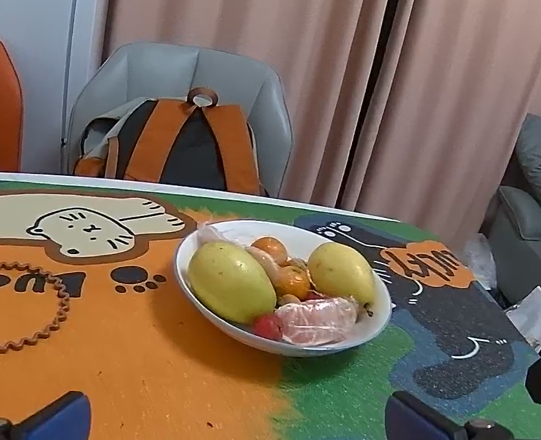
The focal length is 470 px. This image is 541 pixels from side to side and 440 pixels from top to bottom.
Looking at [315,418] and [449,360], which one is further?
[449,360]

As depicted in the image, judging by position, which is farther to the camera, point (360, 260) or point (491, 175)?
point (491, 175)

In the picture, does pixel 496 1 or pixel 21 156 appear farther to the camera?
pixel 496 1

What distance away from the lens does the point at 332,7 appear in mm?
1606

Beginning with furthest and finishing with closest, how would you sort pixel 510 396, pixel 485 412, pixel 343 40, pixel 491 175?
pixel 491 175, pixel 343 40, pixel 510 396, pixel 485 412

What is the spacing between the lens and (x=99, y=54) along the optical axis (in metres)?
1.398

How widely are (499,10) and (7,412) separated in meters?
2.107

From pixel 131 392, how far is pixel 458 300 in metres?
0.421

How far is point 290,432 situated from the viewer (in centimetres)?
31.2

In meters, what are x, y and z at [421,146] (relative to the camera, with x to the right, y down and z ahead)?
(0.640, -0.325, 1.899)

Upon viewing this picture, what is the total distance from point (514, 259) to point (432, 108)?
78.3cm

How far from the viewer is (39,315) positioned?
356 millimetres

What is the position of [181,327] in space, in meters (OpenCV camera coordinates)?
(-0.077, 0.092, 0.390)

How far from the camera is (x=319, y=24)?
1620mm

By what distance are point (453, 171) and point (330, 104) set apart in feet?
2.254

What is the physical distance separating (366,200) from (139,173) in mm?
1300

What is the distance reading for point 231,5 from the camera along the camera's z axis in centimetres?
153.1

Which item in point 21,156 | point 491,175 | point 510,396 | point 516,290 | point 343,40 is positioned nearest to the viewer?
point 510,396

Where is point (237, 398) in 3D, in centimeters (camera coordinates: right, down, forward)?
(-2.4, 13.3, 33.1)

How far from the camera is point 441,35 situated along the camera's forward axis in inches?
66.12

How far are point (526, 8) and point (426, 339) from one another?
1.918 m

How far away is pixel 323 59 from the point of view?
66.51 inches

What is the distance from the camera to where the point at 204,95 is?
0.910m
